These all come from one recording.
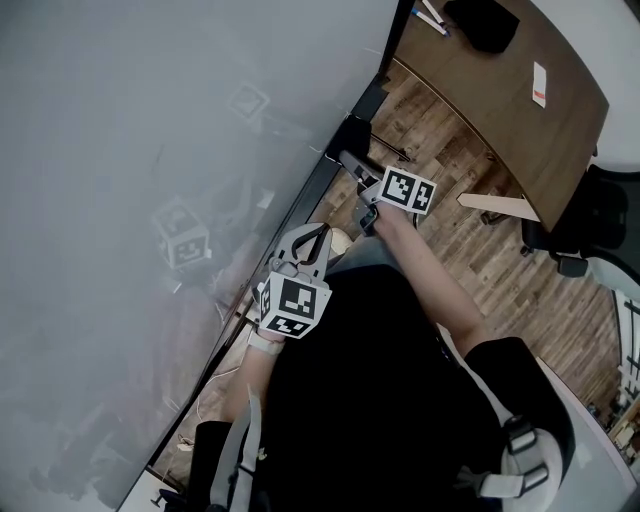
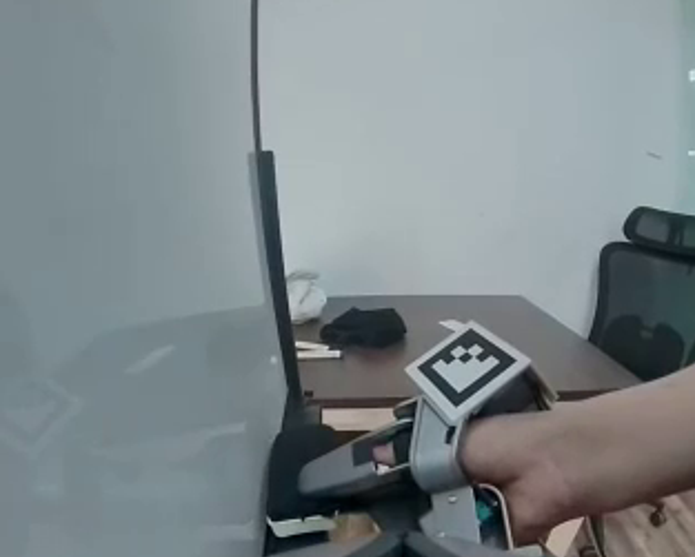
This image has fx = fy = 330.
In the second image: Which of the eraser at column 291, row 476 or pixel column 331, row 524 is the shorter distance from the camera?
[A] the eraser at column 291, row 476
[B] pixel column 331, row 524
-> B
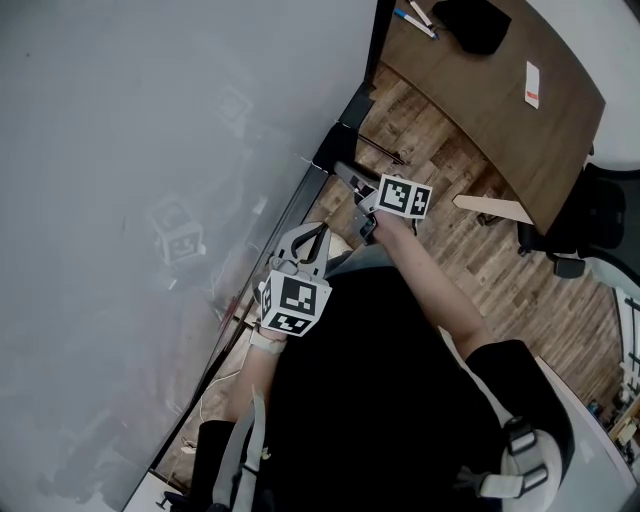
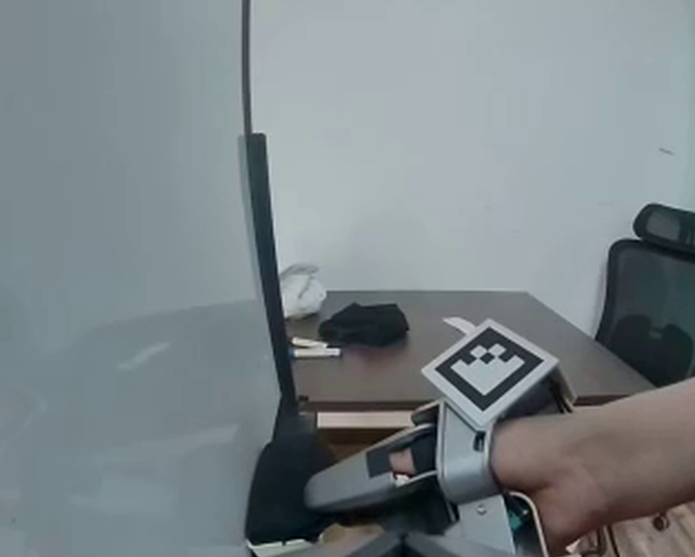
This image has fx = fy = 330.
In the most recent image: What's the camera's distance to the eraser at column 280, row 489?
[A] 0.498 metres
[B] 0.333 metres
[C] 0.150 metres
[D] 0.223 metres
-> D
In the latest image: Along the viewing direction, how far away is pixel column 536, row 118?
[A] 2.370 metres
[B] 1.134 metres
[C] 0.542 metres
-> B
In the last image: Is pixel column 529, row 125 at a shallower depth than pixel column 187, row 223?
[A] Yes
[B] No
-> B
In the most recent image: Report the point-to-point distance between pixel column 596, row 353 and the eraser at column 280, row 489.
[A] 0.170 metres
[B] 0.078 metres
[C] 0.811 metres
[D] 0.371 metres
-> C
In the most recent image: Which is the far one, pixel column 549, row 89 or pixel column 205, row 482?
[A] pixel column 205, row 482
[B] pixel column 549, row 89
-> B
